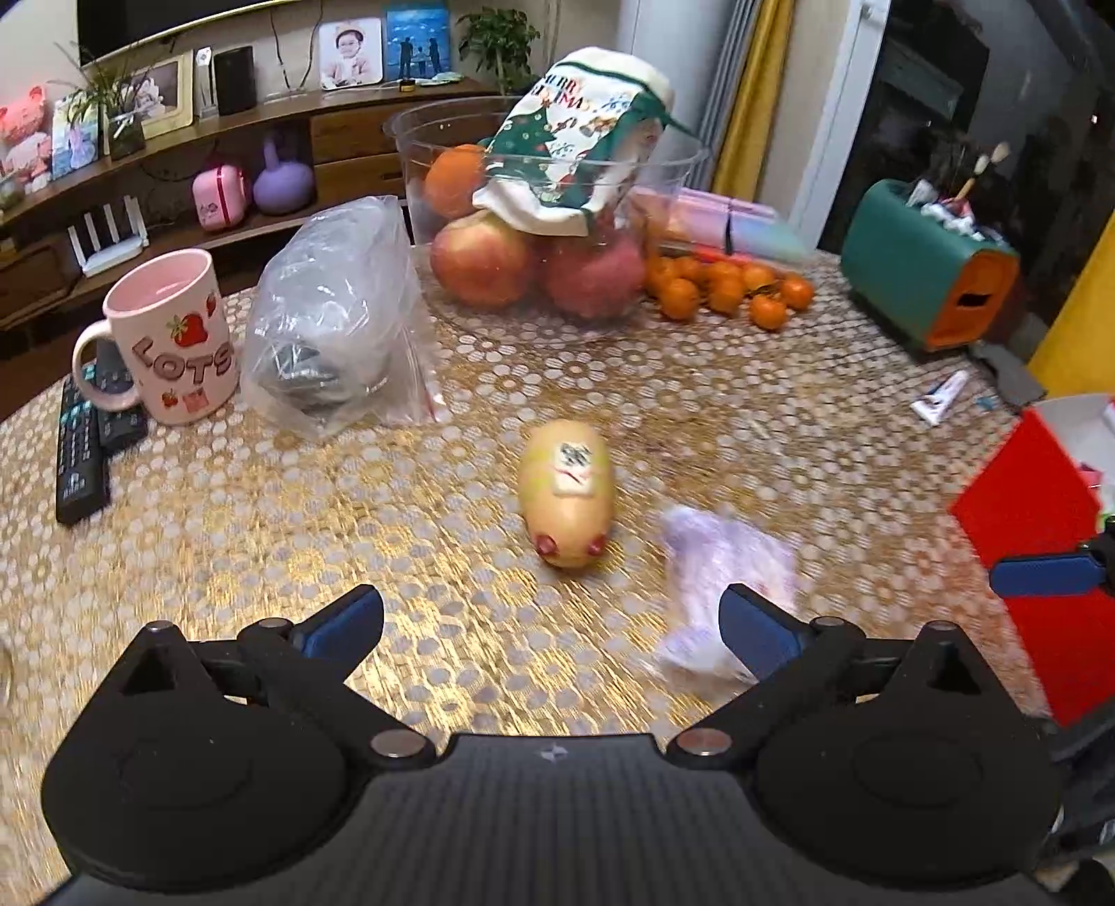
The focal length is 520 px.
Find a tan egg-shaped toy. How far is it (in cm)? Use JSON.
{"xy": [566, 476], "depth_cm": 23.8}
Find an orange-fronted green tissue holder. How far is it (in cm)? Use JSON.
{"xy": [939, 284], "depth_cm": 37.1}
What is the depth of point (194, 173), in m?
1.128
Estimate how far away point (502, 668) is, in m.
0.223
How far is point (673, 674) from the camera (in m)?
0.226
